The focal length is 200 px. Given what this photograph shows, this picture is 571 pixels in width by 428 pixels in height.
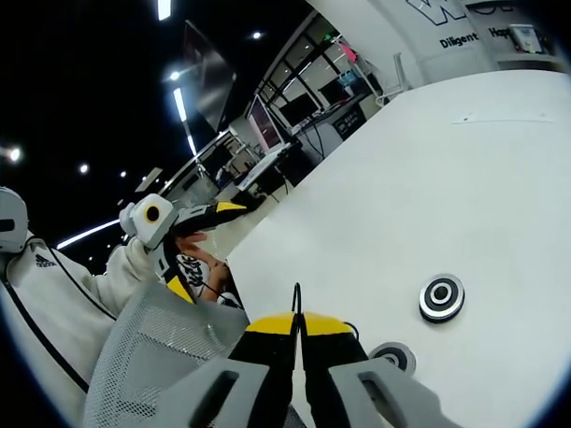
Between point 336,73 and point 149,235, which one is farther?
point 336,73

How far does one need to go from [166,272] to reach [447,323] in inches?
12.53

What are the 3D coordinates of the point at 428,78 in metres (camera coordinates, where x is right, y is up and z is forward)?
(0.797, 0.781, 0.701)

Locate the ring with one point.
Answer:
(297, 297)

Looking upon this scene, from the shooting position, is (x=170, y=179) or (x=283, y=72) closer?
(x=283, y=72)

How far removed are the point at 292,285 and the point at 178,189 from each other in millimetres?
5822

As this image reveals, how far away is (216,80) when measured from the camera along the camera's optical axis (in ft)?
1.919

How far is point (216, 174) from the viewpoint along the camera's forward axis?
370.6 centimetres

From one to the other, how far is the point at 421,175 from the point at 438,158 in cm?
5.6

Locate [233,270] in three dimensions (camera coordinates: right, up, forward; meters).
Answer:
(-0.135, -0.144, 0.483)

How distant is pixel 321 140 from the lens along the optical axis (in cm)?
214.4

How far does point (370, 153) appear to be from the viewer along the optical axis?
0.471 meters

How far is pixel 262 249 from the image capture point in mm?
462

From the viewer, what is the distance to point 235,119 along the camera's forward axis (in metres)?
5.117

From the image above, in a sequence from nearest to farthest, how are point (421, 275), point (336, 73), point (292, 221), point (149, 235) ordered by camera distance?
point (421, 275)
point (149, 235)
point (292, 221)
point (336, 73)

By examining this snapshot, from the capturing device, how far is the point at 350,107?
1.940 meters

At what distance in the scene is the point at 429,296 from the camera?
4.82 inches

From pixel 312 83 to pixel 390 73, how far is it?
86.71 inches
